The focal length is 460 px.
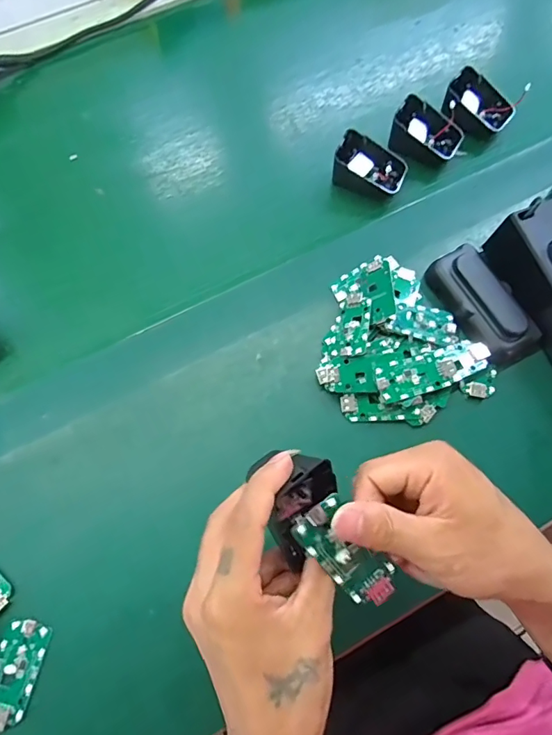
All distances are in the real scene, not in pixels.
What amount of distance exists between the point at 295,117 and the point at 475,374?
13.20 inches

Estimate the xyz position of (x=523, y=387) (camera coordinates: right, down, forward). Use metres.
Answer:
(0.209, 0.017, 0.391)

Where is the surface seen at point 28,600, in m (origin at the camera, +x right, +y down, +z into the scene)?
(-0.181, 0.170, 0.339)

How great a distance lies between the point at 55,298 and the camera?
26.84 inches

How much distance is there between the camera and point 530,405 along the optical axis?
385 mm

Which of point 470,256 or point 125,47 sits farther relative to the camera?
point 125,47

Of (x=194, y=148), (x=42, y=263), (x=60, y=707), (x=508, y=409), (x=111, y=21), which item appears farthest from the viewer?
(x=42, y=263)

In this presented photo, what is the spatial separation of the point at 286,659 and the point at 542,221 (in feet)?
1.21

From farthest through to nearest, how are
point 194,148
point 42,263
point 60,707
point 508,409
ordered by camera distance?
point 42,263 → point 194,148 → point 508,409 → point 60,707

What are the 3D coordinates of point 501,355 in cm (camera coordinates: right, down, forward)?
(18.8, -1.0, 38.7)

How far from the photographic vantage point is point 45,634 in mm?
332

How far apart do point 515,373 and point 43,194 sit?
62.5 centimetres

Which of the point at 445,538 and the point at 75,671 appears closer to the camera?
the point at 445,538

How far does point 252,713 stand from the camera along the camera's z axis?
21.6cm

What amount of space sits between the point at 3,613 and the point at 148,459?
14.6cm

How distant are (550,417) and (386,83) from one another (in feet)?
1.32

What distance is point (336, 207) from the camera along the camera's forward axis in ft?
1.54

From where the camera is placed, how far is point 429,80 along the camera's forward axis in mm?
533

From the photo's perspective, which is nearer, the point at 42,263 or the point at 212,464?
the point at 212,464

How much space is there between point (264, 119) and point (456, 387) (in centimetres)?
35.0

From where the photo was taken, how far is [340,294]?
0.42 m

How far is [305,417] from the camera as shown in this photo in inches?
15.06

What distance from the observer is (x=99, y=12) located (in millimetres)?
581
